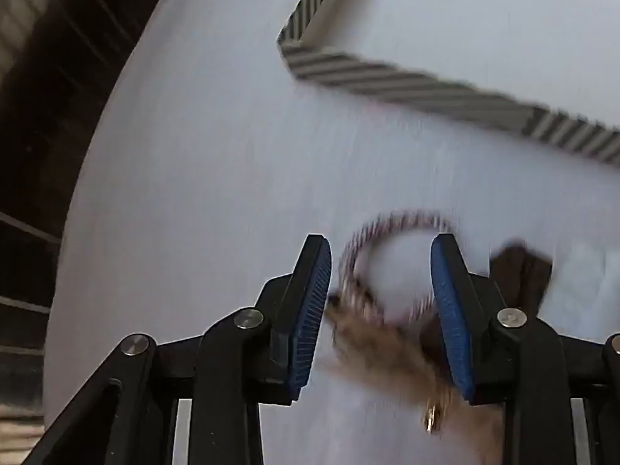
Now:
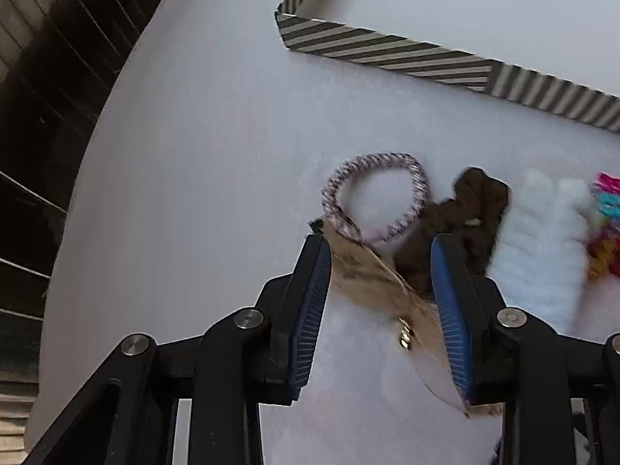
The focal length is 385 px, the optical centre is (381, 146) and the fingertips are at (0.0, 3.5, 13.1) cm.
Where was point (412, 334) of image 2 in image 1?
[437, 418]
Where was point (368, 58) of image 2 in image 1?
[387, 93]
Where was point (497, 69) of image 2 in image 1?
[538, 113]
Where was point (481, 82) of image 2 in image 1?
[518, 126]
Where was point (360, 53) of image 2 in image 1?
[377, 88]
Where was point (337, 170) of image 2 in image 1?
[355, 234]
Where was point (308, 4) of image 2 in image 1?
[316, 24]
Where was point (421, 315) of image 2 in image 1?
[446, 400]
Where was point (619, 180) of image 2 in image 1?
out of view
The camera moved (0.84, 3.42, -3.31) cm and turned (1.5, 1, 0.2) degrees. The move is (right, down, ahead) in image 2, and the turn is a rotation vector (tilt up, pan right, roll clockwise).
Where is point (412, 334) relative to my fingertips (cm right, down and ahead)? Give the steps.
In image 1: (437, 418)
Lens distortion: too large to triangulate
Estimated depth ≈ 17.1 cm
Right of the camera ≈ 1.5 cm
Down from the camera ≈ 9.1 cm
From the fingertips = (right, down, depth) - fingertips = (1.5, 9.1, 17.1) - (0.0, 3.5, 13.1) = (1.5, 5.6, 4.0) cm
Between the fingers? no
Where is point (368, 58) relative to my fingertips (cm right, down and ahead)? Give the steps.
In image 1: (387, 93)
Lens distortion: small
Corrected for the turn = (387, 93) rotated by (-1.5, -1, -0.2) degrees = (380, 103)
Parallax in y = 103 - 58 = 45 px
Pixels from centre = 103 - 146 = -43 px
Depth = (focal length · move down - pixels from centre · move ahead) / parallax = (385 · 3.42 - (-43) · (-3.31)) / 45 = (1316.7 - 142.33) / 45 = 1174.37 / 45 = 26.1 cm
Right of the camera = (x - centre x) · depth / focal length = (368 - 381) · 26.1 / 385 = -0.9 cm
Down from the camera = (y - centre y) · depth / focal length = (58 - 146) · 26.1 / 385 = -6.0 cm
From the fingertips = (right, down, depth) - fingertips = (-0.9, -6.0, 26.1) - (0.0, 3.5, 13.1) = (-0.9, -9.5, 13.0) cm
Between the fingers? no
